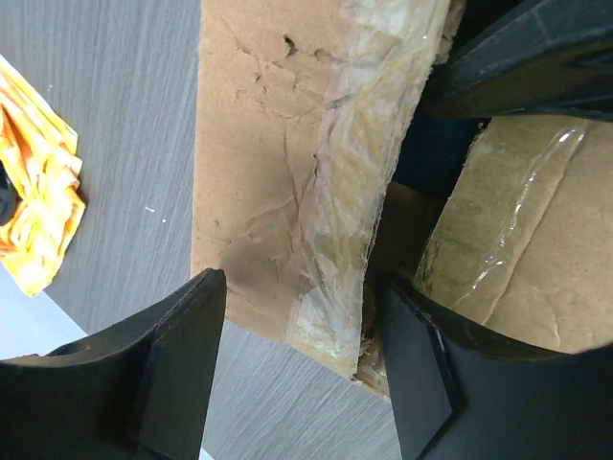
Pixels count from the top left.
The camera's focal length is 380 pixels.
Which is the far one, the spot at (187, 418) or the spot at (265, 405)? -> The spot at (265, 405).
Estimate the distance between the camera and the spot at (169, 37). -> 255 millimeters.
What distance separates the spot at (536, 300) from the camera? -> 105 millimeters.
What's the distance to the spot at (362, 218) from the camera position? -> 101 millimeters.
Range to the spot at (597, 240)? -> 96 millimeters.
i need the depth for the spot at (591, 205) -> 94 millimeters.
